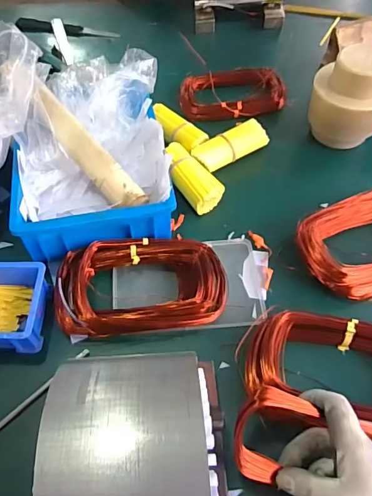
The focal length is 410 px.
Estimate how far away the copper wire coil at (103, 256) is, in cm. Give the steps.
Edges: (54, 293), (226, 278)
Physical size ≈ 21.1 cm
Size in the image = √((226 - 54)² + (293 - 278)²) = 173 px
Depth = focal length × physical size / size in the image = 410 × 21.1 / 173 = 50.0 cm
